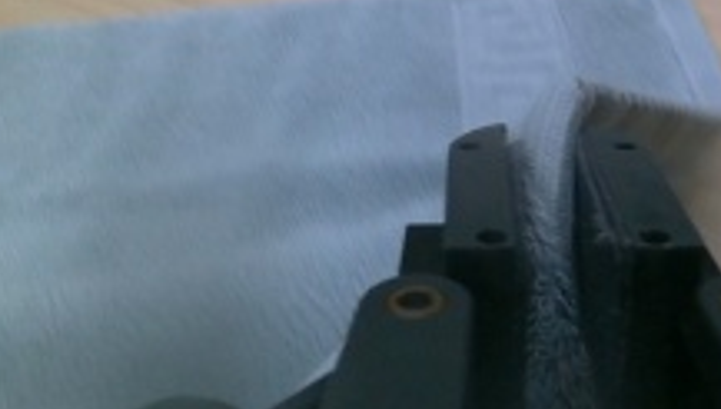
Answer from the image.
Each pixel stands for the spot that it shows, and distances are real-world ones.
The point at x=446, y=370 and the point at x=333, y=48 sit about 24.5 cm from each other.
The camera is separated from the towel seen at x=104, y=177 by 27.7 cm.
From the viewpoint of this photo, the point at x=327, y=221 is 23.9 cm away.
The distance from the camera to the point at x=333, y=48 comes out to 29.4 cm.
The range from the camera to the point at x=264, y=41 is 30.7 cm.
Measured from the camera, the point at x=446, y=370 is 6.3 cm away.
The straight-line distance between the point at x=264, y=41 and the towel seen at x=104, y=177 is 8.3 cm.
